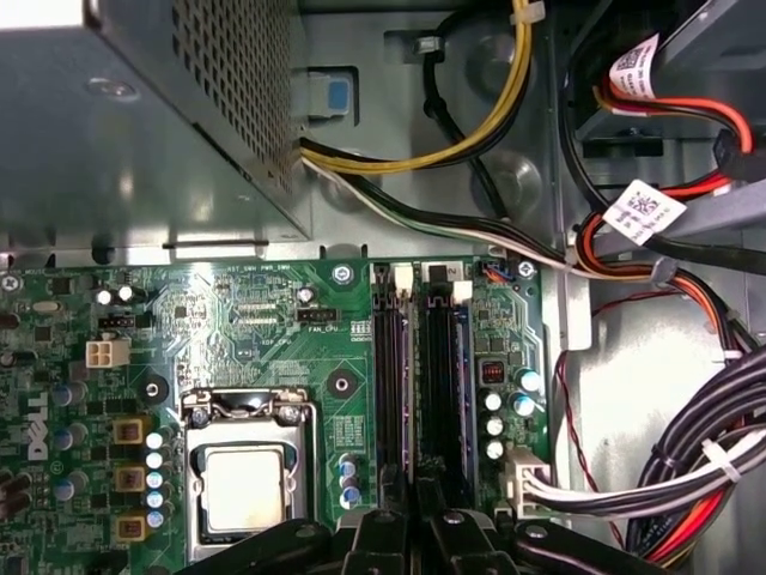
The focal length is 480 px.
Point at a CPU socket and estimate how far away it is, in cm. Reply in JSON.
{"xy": [251, 461], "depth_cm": 18.0}
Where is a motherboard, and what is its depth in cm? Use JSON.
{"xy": [193, 406], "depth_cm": 18.4}
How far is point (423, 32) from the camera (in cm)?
20.4
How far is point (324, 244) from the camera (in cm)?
19.9
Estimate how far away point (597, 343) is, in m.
0.20
